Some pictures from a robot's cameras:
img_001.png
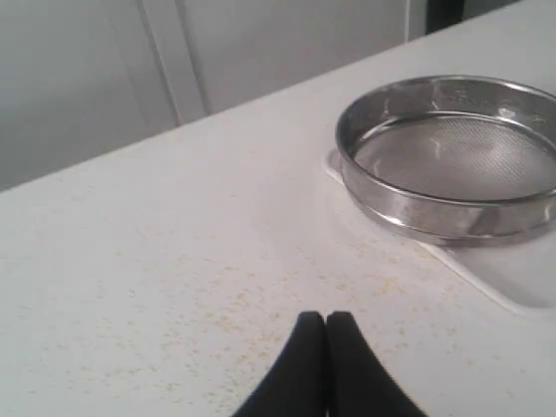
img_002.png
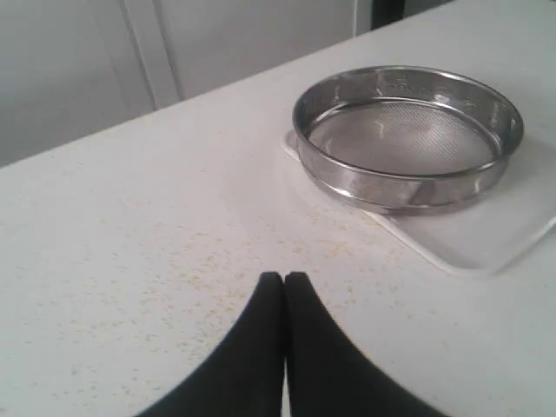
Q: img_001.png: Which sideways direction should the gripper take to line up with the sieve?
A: Right
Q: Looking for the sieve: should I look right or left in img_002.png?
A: Right
